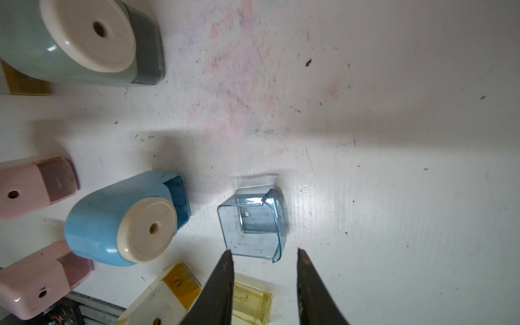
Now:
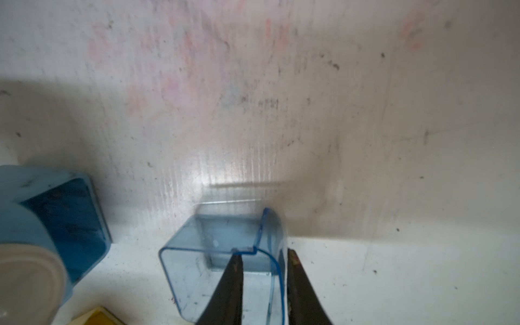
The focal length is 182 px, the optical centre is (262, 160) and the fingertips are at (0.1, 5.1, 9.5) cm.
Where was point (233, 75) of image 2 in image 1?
[250, 120]
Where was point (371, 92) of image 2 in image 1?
[319, 121]
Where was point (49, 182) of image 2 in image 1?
[170, 176]
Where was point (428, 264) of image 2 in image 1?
[381, 227]
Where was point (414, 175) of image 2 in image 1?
[354, 165]
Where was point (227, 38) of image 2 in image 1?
[247, 104]
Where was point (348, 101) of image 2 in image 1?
[307, 127]
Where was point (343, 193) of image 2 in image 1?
[315, 178]
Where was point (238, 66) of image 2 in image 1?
[253, 115]
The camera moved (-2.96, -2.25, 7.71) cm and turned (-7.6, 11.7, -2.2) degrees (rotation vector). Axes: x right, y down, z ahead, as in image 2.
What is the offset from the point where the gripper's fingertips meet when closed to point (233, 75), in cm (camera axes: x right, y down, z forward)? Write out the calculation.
In image 1: (250, 120)
Lens distortion: small, but non-square pixels can throw off triangulation
Depth by eye ≈ 8.1 cm
Right of the camera ≈ -1.3 cm
Down from the camera ≈ -3.5 cm
From the fingertips = (right, down, depth) - fingertips = (-1.3, -3.5, 8.1) - (0.1, 5.1, 9.5) = (-1.4, -8.6, -1.4) cm
Would the fingertips close on that exact spot? no
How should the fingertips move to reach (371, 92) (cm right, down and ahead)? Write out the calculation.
In image 1: (319, 121)
Lens distortion: small
With the camera's turn undone = (319, 121) rotated by (7.6, -11.7, 2.2) degrees = (283, 99)
Disparity in x = 283 - 371 = -88 px
Pixels from centre = 283 - 262 = 21 px
Depth = (focal length * move right - pixels from centre * move ahead) / disparity = (182 * (-2.96) - 21 * 7.71) / (-88) = (-538.72 - 161.91) / (-88) = -700.63 / (-88) = 8.0 cm
Right of the camera ≈ 4.8 cm
Down from the camera ≈ -2.8 cm
From the fingertips = (right, down, depth) - fingertips = (4.8, -2.8, 8.0) - (0.1, 5.1, 9.5) = (4.7, -7.9, -1.5) cm
Would the fingertips close on that exact spot? no
